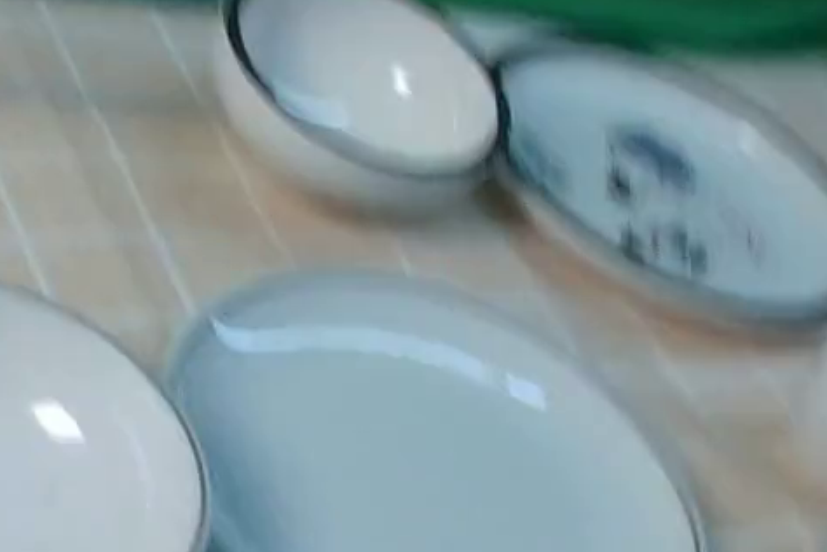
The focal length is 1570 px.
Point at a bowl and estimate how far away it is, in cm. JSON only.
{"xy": [358, 98], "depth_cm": 58.7}
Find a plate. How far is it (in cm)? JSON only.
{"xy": [459, 526], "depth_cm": 47.6}
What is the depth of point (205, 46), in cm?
60.7
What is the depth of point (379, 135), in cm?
57.9
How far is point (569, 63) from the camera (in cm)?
70.3
